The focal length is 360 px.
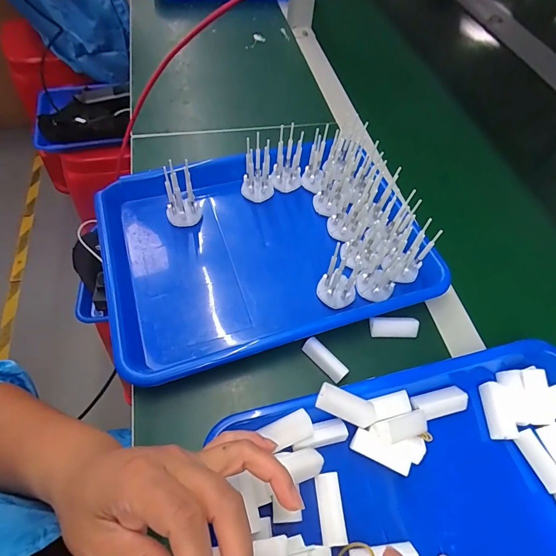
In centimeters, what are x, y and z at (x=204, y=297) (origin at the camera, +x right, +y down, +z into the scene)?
(-7.4, 1.9, 35.9)

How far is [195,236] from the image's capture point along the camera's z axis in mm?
408

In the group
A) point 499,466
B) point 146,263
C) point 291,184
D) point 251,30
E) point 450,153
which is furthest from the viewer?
point 450,153

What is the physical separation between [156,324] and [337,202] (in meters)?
0.236

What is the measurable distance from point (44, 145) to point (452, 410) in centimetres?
90.9

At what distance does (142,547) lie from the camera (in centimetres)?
17.9

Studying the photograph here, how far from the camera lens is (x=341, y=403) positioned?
0.936 feet

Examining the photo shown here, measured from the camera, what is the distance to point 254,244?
1.311 ft

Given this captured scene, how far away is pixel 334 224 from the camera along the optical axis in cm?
40.6

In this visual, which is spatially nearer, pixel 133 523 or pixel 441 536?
pixel 133 523

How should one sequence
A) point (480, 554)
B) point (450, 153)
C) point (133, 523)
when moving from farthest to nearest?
point (450, 153) > point (480, 554) > point (133, 523)

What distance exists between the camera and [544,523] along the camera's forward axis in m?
0.285

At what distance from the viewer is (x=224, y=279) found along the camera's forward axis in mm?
374

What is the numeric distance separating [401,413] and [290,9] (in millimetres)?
735

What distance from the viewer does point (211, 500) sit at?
18.0cm

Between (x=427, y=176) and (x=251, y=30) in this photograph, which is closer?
(x=251, y=30)

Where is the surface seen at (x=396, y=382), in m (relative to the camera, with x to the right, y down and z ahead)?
(0.101, 0.089, 0.303)

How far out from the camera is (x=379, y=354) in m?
0.353

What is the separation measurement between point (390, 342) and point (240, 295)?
0.518 ft

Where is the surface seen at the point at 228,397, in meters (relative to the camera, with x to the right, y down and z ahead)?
(-0.044, 0.106, 0.315)

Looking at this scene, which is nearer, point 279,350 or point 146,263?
point 279,350

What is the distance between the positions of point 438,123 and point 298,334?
611mm

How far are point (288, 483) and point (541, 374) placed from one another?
251 millimetres
